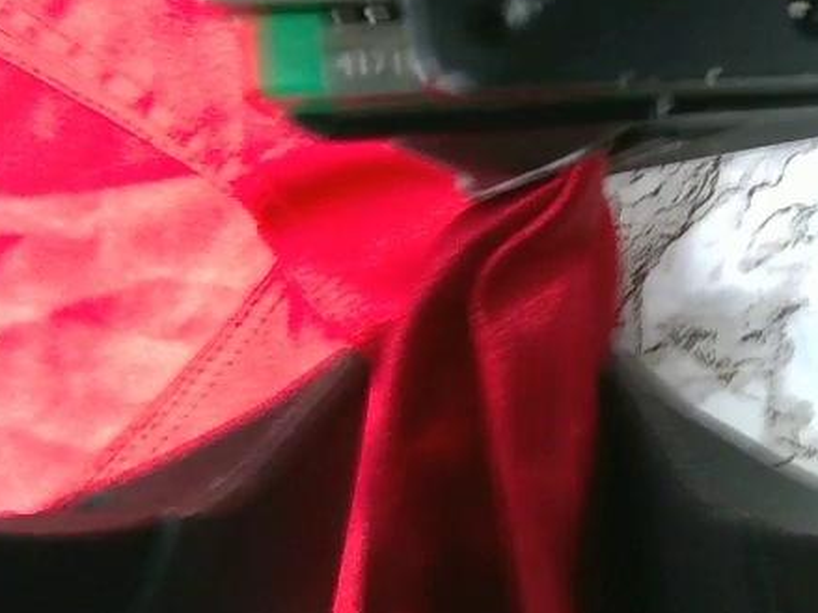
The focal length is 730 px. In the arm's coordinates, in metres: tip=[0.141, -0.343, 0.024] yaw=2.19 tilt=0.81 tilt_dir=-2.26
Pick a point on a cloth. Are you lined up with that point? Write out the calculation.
Cloth: at (144, 258)
Where the gripper would land if lowered vertically: (484, 369)
Offset right in the picture ~ -0.092 m
Offset up in the picture ~ 0.020 m
Picture right, in the arm's axes = (cos(yaw), sin(yaw)) = (cos(2.19), sin(2.19)) = (-0.580, 0.814)
Picture up, in the arm's axes = (-sin(yaw), cos(yaw)) = (-0.814, -0.580)
Move = offset right * picture right + offset up * picture up = -0.092 * (-0.580, 0.814) + 0.020 * (-0.814, -0.580) = (0.037, -0.086) m
Target = tip + move = (0.141, -0.343) + (0.037, -0.086) = (0.178, -0.429) m
Length of the move = sqrt(0.037**2 + (-0.086)**2) = 0.094 m
Lined up (within 0.02 m)? 0.094 >= 0.02, so no
